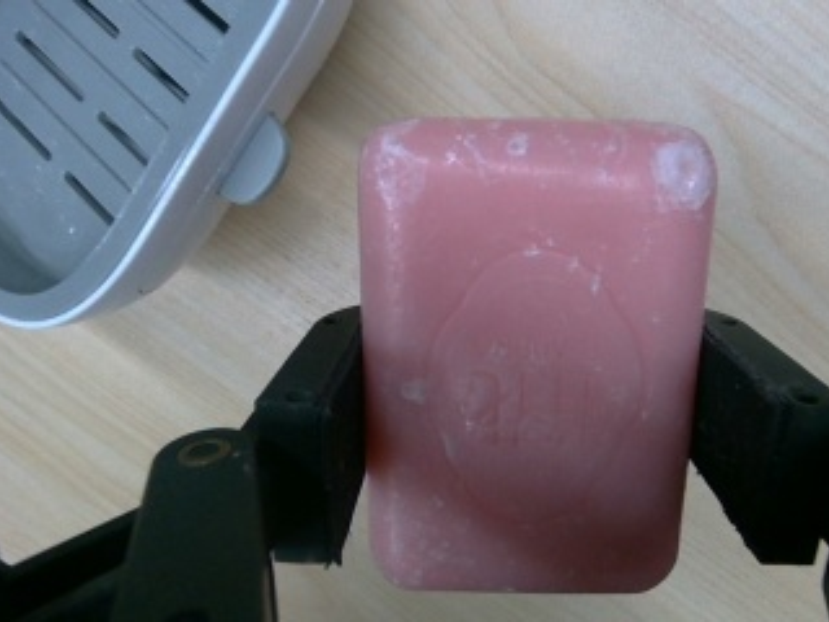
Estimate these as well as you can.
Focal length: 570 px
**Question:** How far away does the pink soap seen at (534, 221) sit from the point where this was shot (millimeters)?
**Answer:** 77mm from the camera.

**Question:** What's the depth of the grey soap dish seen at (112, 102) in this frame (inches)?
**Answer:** Maybe 4.9in.

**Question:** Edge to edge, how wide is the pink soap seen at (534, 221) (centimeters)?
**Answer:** That'd be about 4.9cm.

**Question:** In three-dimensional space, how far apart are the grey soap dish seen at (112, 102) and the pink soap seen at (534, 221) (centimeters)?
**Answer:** I get 10.6cm.

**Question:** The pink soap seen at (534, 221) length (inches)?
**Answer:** 2.8in, roughly.

